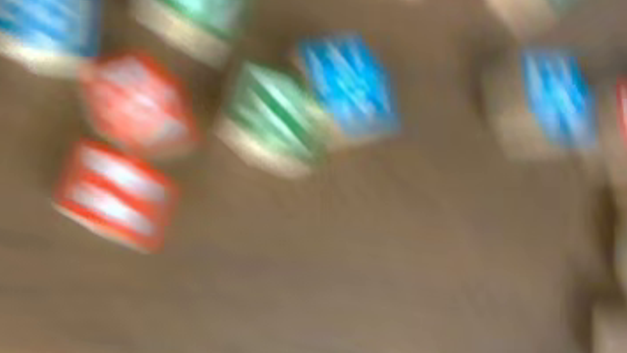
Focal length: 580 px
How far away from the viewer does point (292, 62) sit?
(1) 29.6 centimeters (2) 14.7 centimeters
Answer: (1) 29.6 centimeters
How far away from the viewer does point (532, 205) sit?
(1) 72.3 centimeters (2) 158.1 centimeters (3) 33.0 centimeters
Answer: (3) 33.0 centimeters
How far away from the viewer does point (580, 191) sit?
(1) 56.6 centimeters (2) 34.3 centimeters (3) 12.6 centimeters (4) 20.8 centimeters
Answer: (2) 34.3 centimeters
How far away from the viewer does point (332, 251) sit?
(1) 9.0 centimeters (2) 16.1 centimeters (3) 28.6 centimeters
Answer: (3) 28.6 centimeters
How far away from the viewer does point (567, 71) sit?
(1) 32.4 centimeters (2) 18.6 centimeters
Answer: (1) 32.4 centimeters
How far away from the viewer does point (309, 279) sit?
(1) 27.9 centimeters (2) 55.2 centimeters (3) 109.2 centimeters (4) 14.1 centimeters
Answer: (1) 27.9 centimeters
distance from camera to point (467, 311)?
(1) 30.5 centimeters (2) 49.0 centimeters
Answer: (1) 30.5 centimeters
